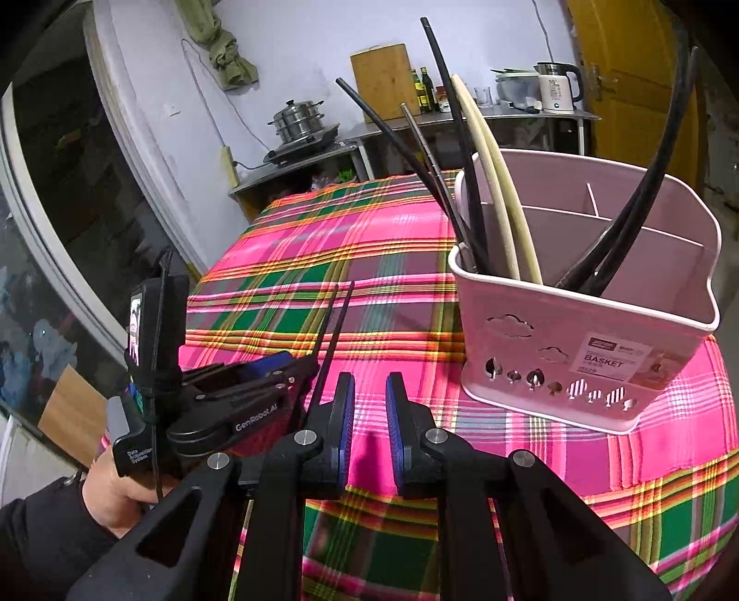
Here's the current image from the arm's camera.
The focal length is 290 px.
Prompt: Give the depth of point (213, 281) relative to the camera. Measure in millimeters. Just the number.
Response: 456

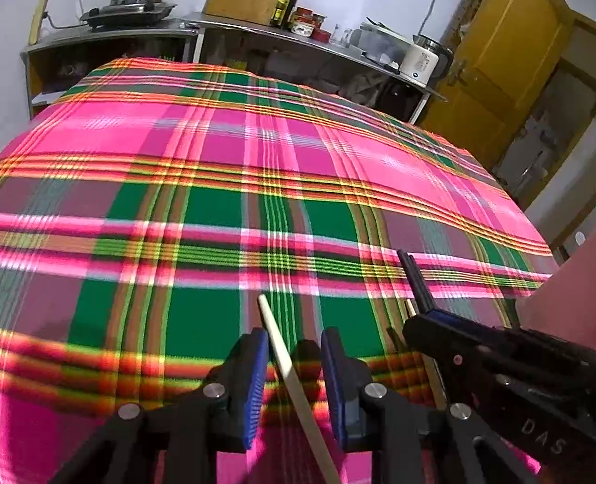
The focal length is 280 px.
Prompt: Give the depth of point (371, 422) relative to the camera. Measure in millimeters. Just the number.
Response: 67

